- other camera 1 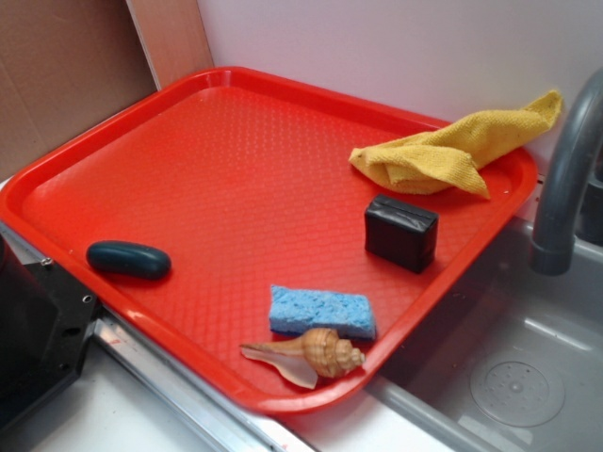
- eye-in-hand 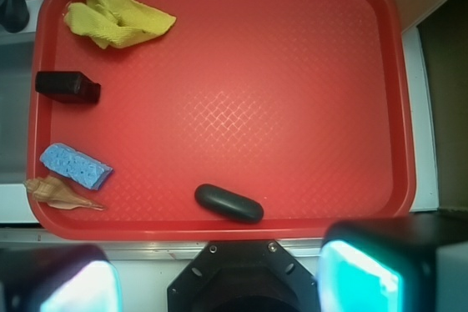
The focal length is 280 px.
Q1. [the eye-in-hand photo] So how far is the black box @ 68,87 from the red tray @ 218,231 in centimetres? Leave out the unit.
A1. 19.9

